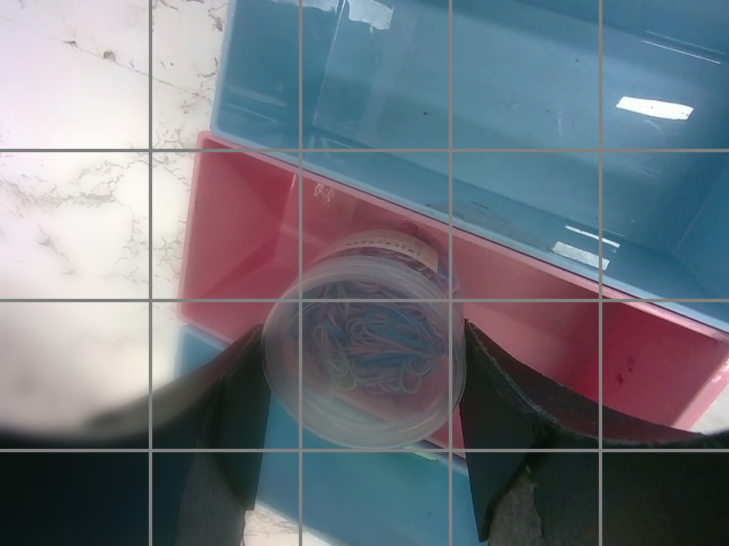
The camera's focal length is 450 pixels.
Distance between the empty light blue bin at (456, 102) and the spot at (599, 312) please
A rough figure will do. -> ~4 inches
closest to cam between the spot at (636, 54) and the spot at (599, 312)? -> The spot at (636, 54)
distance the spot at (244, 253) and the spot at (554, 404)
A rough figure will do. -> ~6 inches
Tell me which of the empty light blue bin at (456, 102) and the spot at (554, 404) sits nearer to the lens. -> The spot at (554, 404)
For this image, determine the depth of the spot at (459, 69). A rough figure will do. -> ~7 inches
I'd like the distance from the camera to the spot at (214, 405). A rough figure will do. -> ~3 inches
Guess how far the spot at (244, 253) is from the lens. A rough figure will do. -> ~8 inches
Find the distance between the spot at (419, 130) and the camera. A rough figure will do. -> ~7 inches
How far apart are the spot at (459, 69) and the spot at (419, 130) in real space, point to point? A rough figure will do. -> ~1 inch
